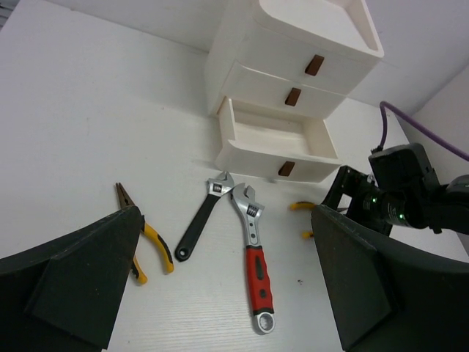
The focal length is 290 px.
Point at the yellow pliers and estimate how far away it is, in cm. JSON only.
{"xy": [149, 231], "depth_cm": 41.6}
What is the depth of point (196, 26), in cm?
67.8
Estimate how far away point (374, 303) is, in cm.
8.3
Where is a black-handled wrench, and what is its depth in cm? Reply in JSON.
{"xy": [222, 185], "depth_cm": 51.4}
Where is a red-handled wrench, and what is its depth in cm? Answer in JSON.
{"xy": [250, 209], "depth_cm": 50.7}
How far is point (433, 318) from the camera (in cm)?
6.1
